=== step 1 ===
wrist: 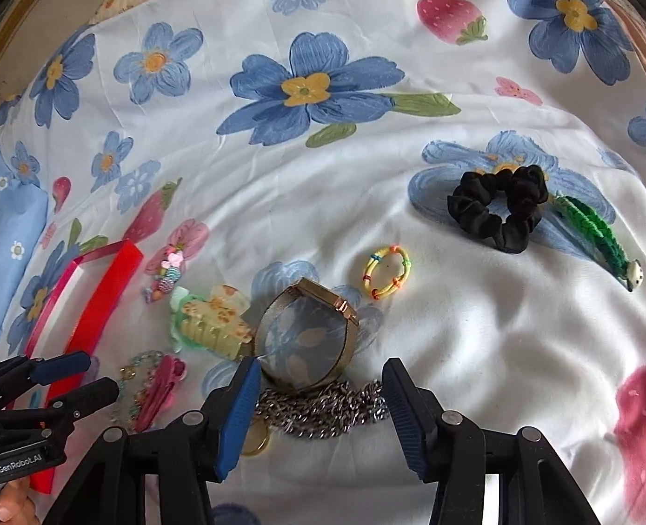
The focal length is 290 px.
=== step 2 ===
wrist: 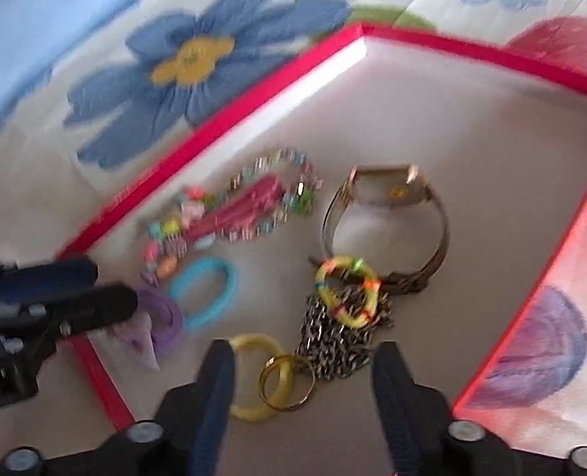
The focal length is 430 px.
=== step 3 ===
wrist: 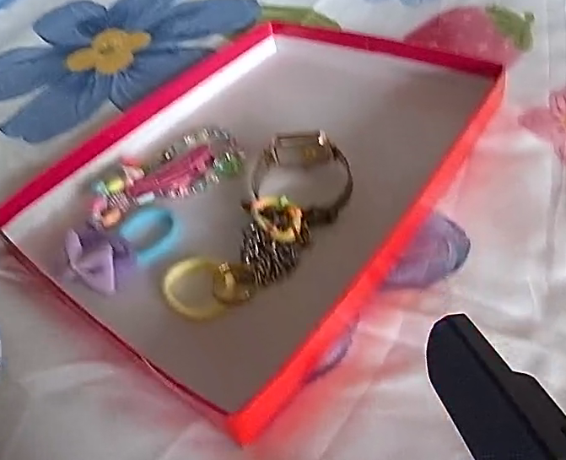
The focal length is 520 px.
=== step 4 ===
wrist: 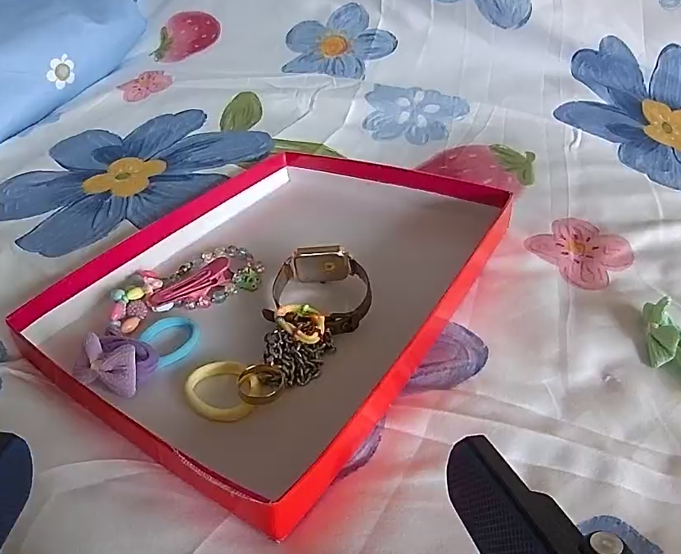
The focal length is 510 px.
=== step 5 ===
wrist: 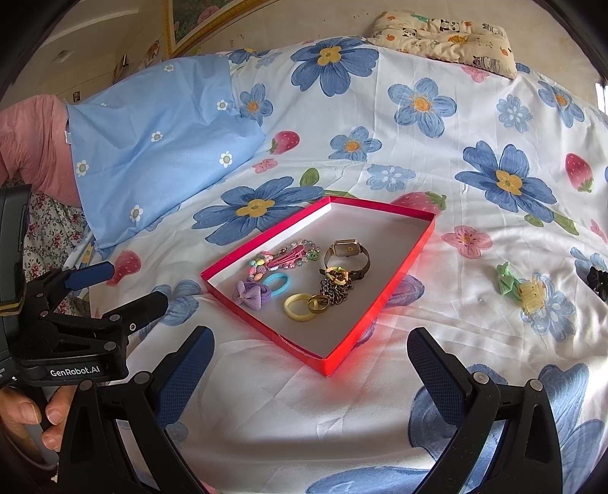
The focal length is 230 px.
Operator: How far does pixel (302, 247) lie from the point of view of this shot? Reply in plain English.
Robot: The depth is 32.4 centimeters.
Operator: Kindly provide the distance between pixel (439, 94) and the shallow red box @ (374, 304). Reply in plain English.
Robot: 58.8 centimeters or so.
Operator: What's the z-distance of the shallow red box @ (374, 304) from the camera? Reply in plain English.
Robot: About 19.8 centimeters from the camera.
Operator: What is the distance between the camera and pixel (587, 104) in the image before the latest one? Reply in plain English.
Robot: I'd estimate 51.9 centimeters.
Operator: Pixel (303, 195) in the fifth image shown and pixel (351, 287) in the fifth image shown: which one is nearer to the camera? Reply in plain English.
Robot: Pretty sure it's pixel (351, 287) in the fifth image shown.
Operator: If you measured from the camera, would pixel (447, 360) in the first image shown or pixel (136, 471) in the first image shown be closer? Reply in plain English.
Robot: pixel (136, 471) in the first image shown
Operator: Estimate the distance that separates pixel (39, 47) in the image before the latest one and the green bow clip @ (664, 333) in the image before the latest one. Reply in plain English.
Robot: About 75.5 centimeters.
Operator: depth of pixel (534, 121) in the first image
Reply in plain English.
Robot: Roughly 24.1 centimeters.
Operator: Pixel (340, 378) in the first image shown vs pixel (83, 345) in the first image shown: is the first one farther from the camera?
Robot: no
